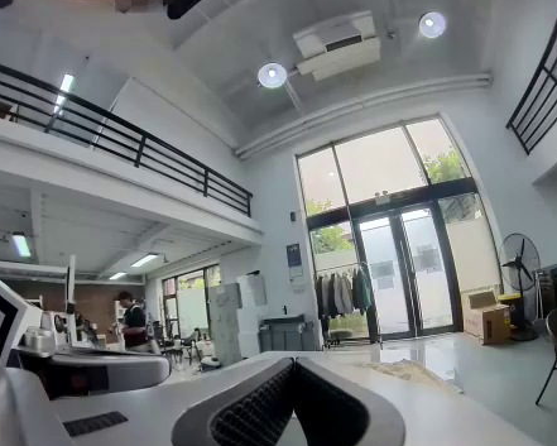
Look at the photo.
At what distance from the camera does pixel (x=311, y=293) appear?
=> 3.29 meters
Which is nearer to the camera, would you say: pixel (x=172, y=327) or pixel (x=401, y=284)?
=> pixel (x=401, y=284)
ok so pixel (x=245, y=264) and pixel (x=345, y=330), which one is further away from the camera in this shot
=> pixel (x=245, y=264)
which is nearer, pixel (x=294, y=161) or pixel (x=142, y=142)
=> pixel (x=142, y=142)
